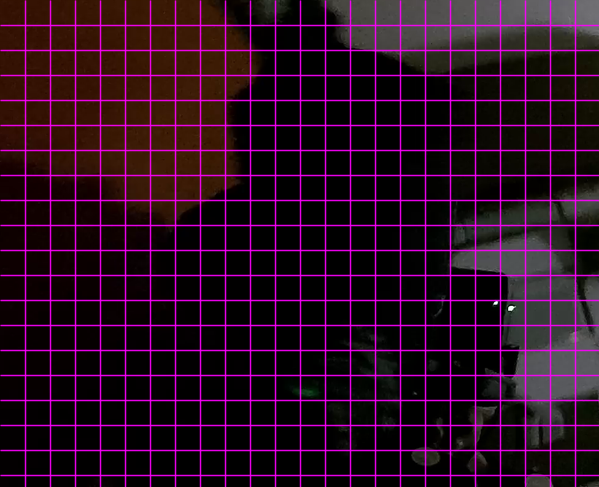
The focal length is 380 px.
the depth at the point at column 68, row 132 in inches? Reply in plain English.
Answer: That's 4.5 inches.
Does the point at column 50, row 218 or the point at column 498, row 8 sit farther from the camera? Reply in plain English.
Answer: Looks like the point at column 498, row 8.
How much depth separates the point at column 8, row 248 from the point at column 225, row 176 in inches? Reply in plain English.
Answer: The gap is 5.2 inches.
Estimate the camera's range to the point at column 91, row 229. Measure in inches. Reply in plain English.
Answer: It's 4.7 inches away.
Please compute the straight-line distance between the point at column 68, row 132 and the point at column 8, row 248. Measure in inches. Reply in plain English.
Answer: Best guess: 1.9 inches.
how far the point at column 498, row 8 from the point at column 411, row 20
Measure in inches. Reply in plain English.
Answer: Close to 12.8 inches.
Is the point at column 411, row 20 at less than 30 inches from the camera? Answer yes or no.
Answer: No
